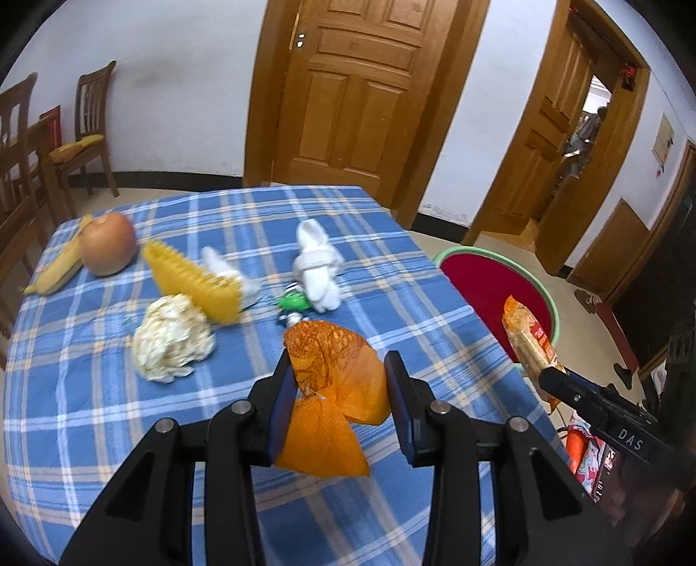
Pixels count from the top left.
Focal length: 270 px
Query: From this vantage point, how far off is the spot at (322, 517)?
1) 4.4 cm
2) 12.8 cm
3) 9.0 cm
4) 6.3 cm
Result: 2
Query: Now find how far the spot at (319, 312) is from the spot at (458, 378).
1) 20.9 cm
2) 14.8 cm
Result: 2
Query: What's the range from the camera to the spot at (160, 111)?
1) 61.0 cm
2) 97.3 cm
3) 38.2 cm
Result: 2
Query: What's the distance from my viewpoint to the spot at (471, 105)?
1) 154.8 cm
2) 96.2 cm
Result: 2
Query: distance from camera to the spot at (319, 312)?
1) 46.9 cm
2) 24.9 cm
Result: 2
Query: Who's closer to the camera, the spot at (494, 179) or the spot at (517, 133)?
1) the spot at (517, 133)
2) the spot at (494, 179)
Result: 1
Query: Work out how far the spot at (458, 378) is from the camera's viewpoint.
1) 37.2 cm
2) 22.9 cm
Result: 2
